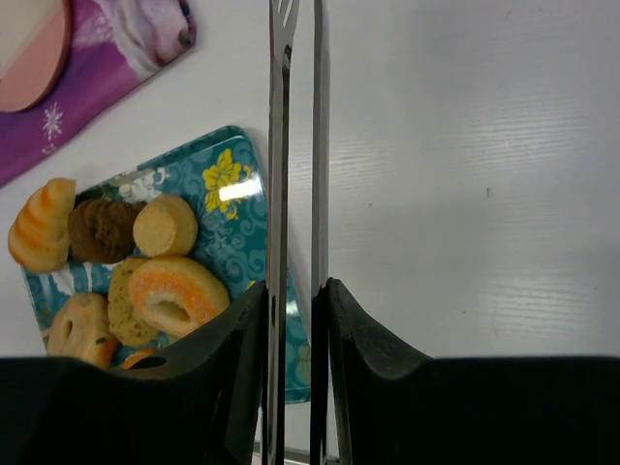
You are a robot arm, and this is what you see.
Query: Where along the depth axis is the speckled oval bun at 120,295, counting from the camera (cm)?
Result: 38.5 centimeters.
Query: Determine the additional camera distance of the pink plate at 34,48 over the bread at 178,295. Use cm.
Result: 8.7 centimeters.
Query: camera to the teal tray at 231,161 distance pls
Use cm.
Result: 36.2 centimeters.
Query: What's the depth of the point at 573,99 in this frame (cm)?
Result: 25.7 centimeters.
